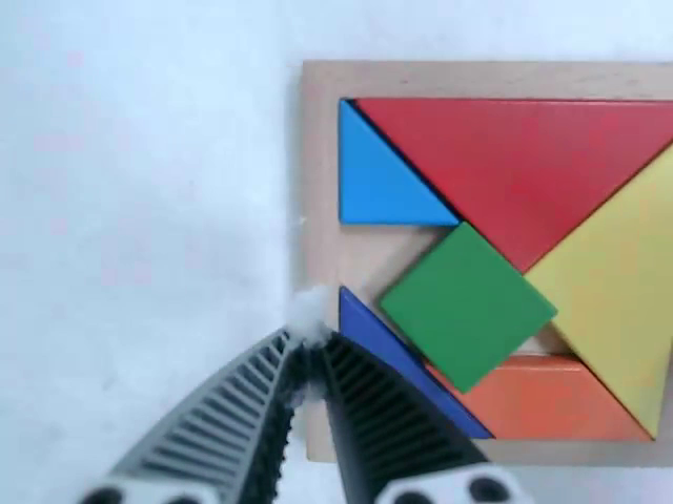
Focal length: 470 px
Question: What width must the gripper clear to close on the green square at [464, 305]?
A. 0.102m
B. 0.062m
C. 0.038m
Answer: C.

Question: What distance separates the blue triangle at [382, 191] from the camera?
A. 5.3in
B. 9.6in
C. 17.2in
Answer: A.

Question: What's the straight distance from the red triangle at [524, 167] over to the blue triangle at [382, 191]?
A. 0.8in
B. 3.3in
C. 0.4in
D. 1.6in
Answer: D.

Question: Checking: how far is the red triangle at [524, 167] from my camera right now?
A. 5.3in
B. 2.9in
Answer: A.

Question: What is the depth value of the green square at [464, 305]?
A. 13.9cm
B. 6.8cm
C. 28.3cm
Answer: A.

